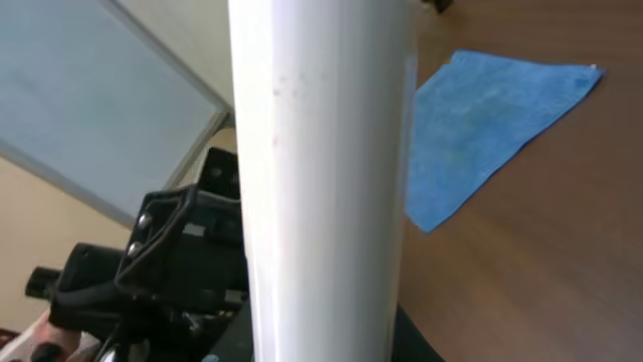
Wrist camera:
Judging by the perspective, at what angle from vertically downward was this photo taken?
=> 60 deg
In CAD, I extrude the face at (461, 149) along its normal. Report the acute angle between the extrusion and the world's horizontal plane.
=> 90 deg
